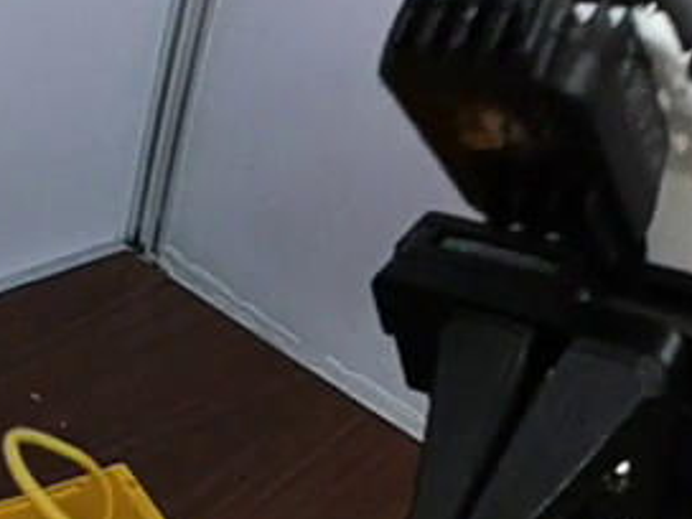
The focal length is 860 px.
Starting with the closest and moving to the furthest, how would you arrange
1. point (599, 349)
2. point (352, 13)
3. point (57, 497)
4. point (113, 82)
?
point (599, 349) < point (57, 497) < point (352, 13) < point (113, 82)

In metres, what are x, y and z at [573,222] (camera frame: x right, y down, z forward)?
(0.041, -0.007, 0.149)

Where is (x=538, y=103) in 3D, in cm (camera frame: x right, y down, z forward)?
(2.7, -2.2, 11.7)

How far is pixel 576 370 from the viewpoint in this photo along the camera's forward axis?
0.516 ft

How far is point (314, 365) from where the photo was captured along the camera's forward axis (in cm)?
79.3

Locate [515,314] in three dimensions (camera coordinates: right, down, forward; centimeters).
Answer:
(3.4, 1.1, 17.2)

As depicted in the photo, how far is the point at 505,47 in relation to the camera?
0.113 m

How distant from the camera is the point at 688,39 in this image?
202 mm

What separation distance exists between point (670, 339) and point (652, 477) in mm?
30

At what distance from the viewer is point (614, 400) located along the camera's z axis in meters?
0.151

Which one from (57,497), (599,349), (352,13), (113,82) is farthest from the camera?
(113,82)

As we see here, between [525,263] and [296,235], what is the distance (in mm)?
615

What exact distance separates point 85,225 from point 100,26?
0.206 metres

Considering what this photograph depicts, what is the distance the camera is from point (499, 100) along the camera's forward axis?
4.79 inches

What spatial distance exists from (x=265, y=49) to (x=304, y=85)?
53mm

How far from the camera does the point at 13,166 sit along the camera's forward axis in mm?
705

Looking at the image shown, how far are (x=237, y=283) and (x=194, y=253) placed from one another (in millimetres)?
61

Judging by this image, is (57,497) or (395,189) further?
(395,189)

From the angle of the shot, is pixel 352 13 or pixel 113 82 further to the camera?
pixel 113 82

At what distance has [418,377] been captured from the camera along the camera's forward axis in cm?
19.9

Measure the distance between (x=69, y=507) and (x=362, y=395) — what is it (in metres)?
0.332

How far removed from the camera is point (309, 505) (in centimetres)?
59.4
